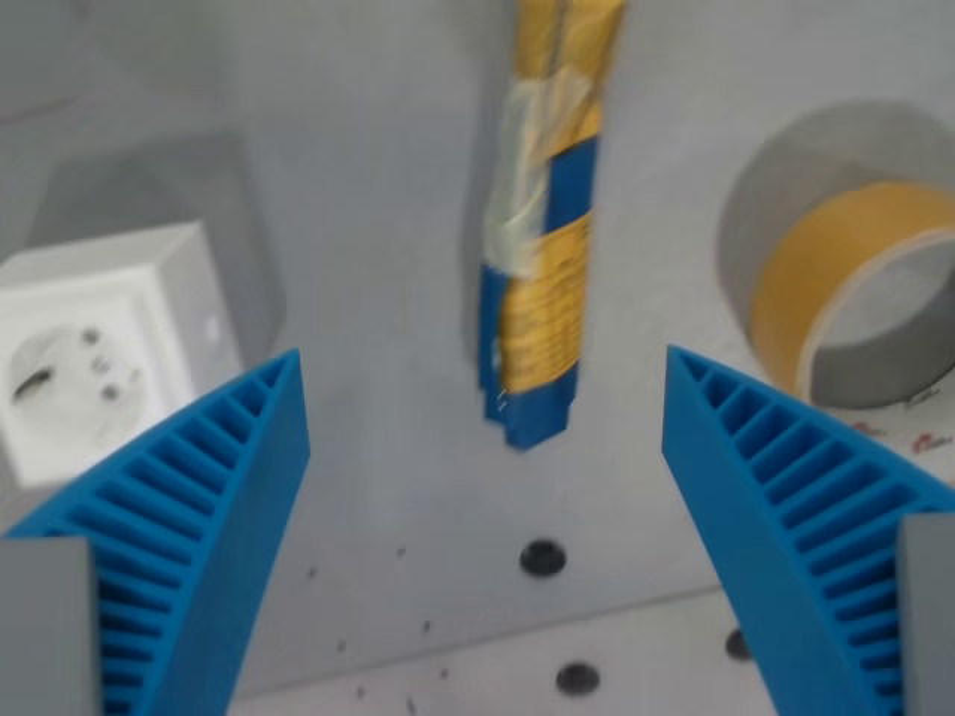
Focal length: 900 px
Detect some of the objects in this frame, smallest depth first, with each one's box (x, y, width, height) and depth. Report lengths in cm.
yellow tape roll: [749, 183, 206, 218], 27.0 cm
white power socket: [0, 224, 242, 267], 28.1 cm

